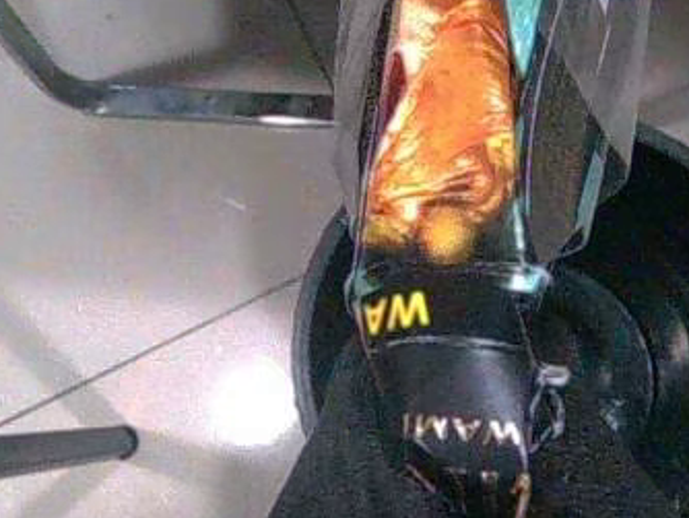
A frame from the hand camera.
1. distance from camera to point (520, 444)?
about 0.066 m
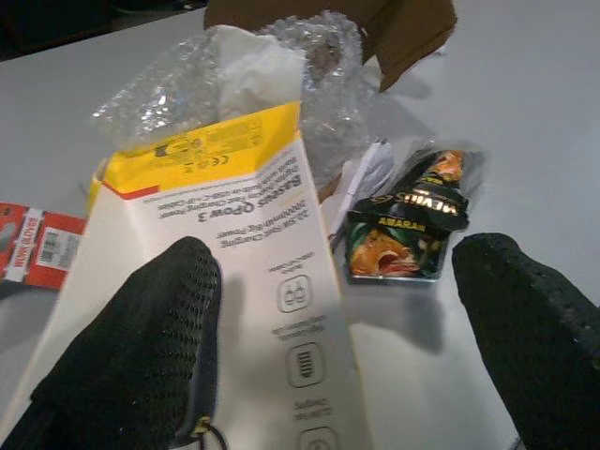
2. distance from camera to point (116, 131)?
about 0.182 m
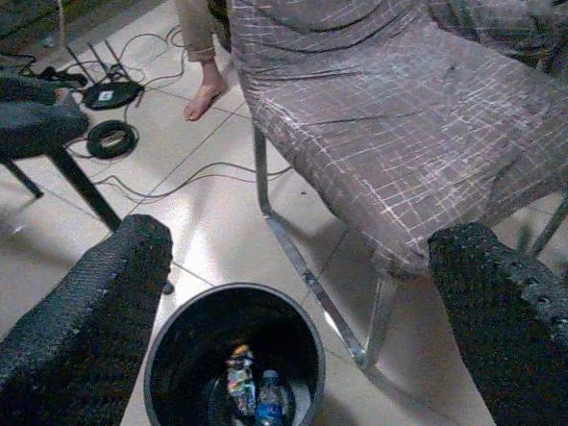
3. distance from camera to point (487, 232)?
about 0.089 m
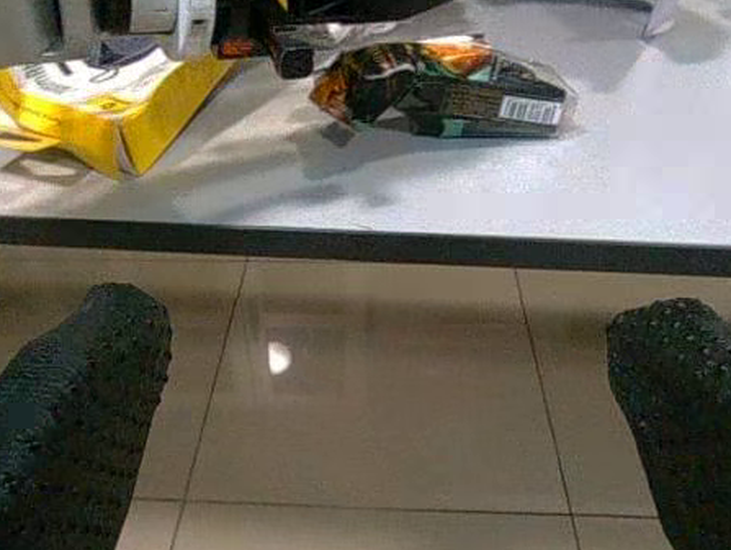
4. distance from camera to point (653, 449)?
about 0.090 m
